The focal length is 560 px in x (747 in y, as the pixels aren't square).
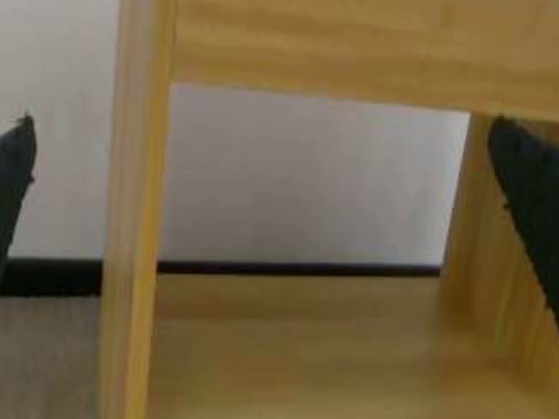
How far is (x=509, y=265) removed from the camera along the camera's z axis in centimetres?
81.3

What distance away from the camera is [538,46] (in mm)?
436

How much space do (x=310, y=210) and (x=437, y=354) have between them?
0.29 m

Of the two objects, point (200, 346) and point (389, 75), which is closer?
point (389, 75)

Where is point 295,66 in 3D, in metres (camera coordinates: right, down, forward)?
(0.010, -0.074, 0.383)

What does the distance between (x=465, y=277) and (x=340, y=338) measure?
0.25 meters

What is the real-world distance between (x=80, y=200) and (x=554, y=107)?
656mm

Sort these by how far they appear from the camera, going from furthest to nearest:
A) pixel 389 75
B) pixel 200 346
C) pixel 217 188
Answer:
1. pixel 217 188
2. pixel 200 346
3. pixel 389 75

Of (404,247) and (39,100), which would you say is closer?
(39,100)

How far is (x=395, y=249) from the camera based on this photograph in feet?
3.44

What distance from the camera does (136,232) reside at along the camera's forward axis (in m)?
0.39

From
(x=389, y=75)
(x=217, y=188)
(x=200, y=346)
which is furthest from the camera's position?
(x=217, y=188)

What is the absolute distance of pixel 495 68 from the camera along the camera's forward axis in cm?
43.0

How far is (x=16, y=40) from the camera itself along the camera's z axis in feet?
2.48

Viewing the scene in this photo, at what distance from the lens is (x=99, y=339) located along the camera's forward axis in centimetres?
79.2

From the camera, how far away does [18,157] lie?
0.327 feet

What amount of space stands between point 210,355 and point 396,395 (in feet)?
0.73

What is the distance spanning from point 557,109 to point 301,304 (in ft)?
1.42

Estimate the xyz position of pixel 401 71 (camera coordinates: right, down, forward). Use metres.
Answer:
(0.086, -0.075, 0.408)

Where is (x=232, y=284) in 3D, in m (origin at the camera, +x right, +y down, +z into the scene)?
(-0.071, 0.081, 0.818)

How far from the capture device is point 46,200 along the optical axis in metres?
0.83

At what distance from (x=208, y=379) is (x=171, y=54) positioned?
1.196 ft

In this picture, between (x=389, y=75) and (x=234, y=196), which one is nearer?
(x=389, y=75)
